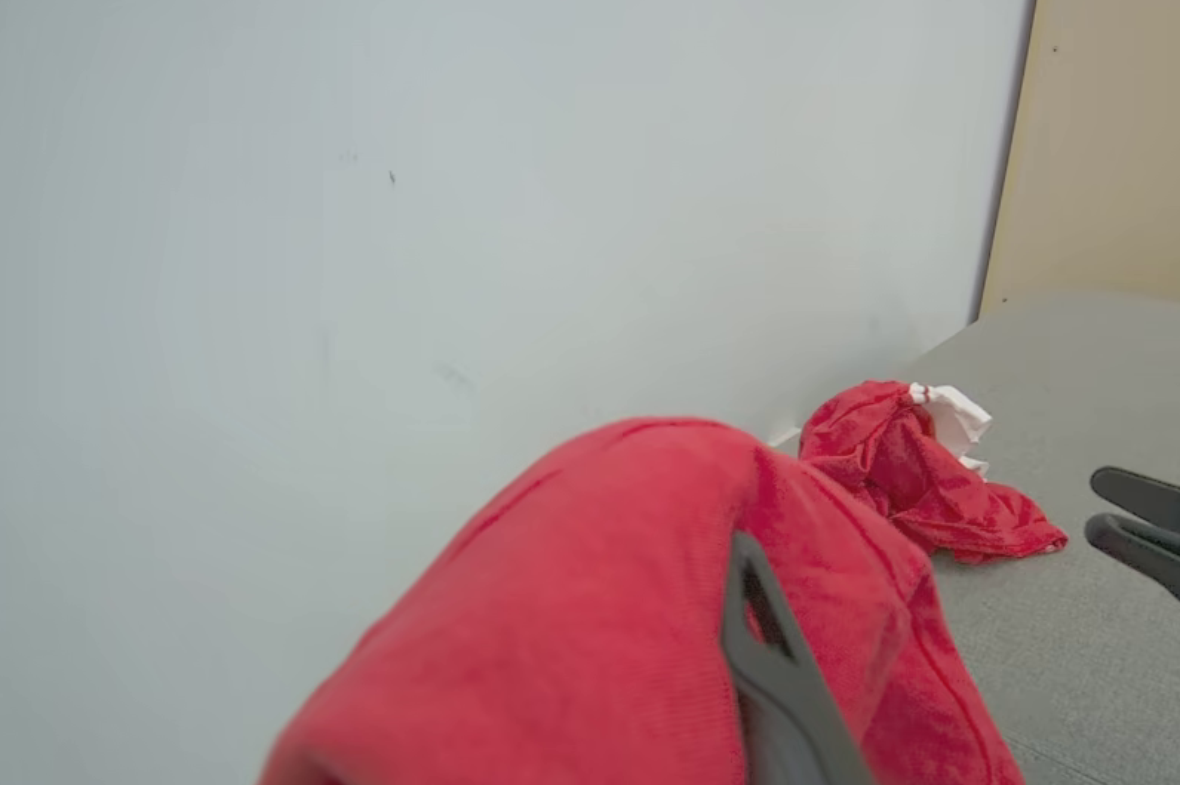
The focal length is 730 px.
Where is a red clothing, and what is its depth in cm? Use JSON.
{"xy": [970, 516], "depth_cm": 50.2}
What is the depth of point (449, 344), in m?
0.643
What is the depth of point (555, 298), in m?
0.722
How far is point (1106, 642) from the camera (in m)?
0.451
